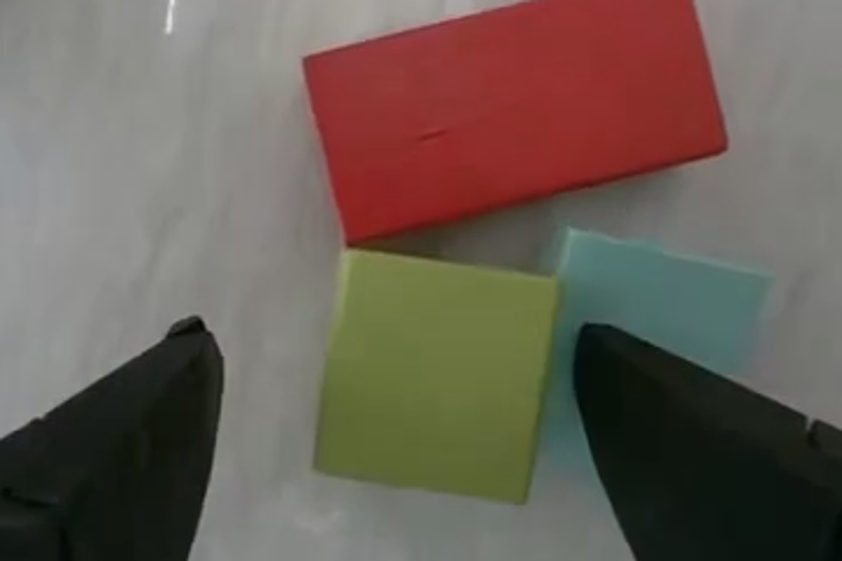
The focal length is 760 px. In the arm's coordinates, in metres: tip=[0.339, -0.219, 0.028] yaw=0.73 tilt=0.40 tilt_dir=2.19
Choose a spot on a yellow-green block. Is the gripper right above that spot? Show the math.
Yellow-green block: pixel (433, 371)
Going straight down, the gripper lands at: (404, 354)
Gap right in the image ~ 0.003 m
Gap up in the image ~ -0.001 m
Image right, in the arm's axes = (cos(yaw), sin(yaw)) = (cos(0.73), sin(0.73)) = (0.745, 0.667)
Image up, in the arm's axes = (-sin(yaw), cos(yaw)) = (-0.667, 0.745)
Move = gap right * image right + gap up * image up = 0.003 * (0.745, 0.667) + (-0.001) * (-0.667, 0.745) = (0.003, 0.001) m
Goal = tip + move = (0.339, -0.219) + (0.003, 0.001) = (0.342, -0.218) m
Length of the move = sqrt(0.003**2 + 0.001**2) = 0.003 m
Lined up (within 0.02 m)? 0.003 < 0.02, so yes
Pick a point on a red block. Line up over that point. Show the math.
Red block: pixel (517, 94)
Going straight down, the gripper lands at: (404, 354)
Gap right in the image ~ 0.018 m
Gap up in the image ~ 0.038 m
Image right, in the arm's axes = (cos(yaw), sin(yaw)) = (cos(0.73), sin(0.73)) = (0.745, 0.667)
Image up, in the arm's axes = (-sin(yaw), cos(yaw)) = (-0.667, 0.745)
Move = gap right * image right + gap up * image up = 0.018 * (0.745, 0.667) + 0.038 * (-0.667, 0.745) = (-0.012, 0.040) m
Goal = tip + move = (0.339, -0.219) + (-0.012, 0.040) = (0.327, -0.179) m
Length of the move = sqrt((-0.012)**2 + 0.040**2) = 0.042 m
Lined up before the move (within 0.02 m)? 0.042 >= 0.02, so no
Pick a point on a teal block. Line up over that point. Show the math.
Teal block: pixel (659, 301)
Going straight down, the gripper lands at: (404, 354)
Gap right in the image ~ 0.039 m
Gap up in the image ~ 0.007 m
Image right, in the arm's axes = (cos(yaw), sin(yaw)) = (cos(0.73), sin(0.73)) = (0.745, 0.667)
Image up, in the arm's axes = (-sin(yaw), cos(yaw)) = (-0.667, 0.745)
Move = gap right * image right + gap up * image up = 0.039 * (0.745, 0.667) + 0.007 * (-0.667, 0.745) = (0.024, 0.031) m
Goal = tip + move = (0.339, -0.219) + (0.024, 0.031) = (0.363, -0.188) m
Length of the move = sqrt(0.024**2 + 0.031**2) = 0.039 m
Lined up before the move (within 0.02 m)? 0.039 >= 0.02, so no
